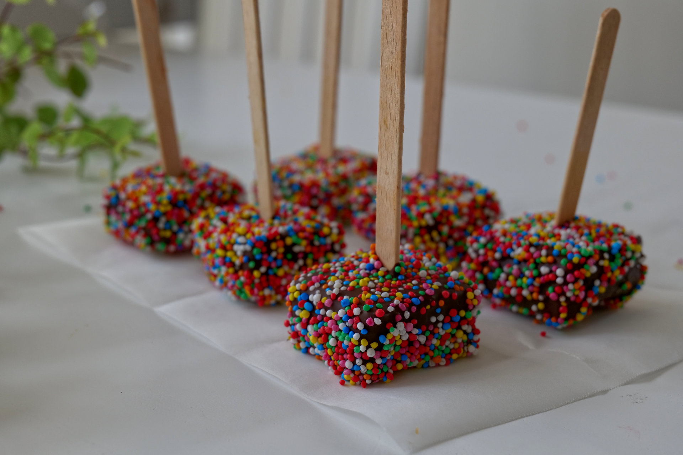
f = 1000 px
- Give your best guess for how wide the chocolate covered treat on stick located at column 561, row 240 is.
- About 5.9 cm.
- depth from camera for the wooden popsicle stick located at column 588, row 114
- About 35.2 cm.
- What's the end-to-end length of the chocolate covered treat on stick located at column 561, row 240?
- About 11.2 cm.
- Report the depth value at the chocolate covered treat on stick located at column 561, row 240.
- About 35.0 cm.
